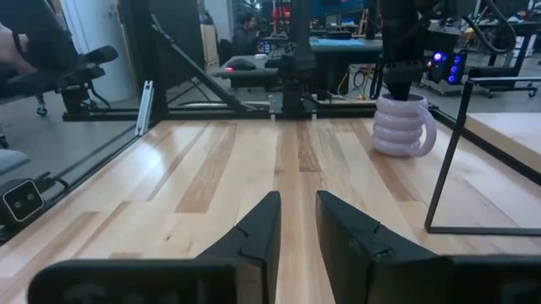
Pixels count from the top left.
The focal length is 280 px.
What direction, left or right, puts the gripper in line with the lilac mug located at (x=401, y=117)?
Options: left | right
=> right
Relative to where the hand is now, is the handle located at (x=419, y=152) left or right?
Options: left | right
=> right
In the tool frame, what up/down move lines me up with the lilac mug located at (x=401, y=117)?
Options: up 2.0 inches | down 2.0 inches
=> down 2.0 inches
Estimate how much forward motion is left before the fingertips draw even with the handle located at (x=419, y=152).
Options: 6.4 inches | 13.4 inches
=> 13.4 inches
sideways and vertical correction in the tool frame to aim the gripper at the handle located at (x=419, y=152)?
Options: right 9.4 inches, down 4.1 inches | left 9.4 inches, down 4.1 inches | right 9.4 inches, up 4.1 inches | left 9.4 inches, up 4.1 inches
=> right 9.4 inches, down 4.1 inches
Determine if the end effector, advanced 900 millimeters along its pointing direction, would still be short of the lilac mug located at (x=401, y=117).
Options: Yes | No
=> No
